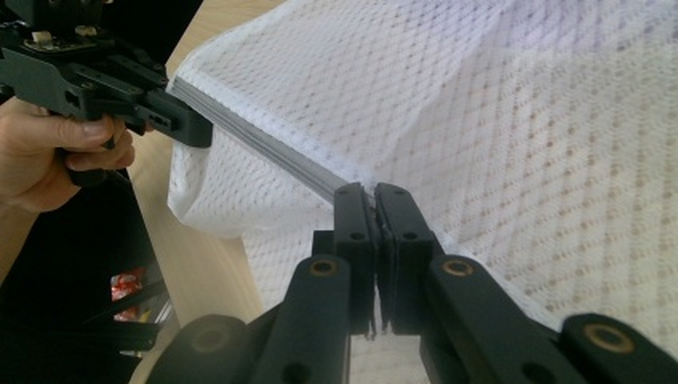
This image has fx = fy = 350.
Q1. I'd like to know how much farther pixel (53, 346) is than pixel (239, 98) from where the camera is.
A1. 23.5 cm.

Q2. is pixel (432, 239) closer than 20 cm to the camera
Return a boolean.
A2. True

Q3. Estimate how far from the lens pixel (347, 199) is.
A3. 9.5 cm.

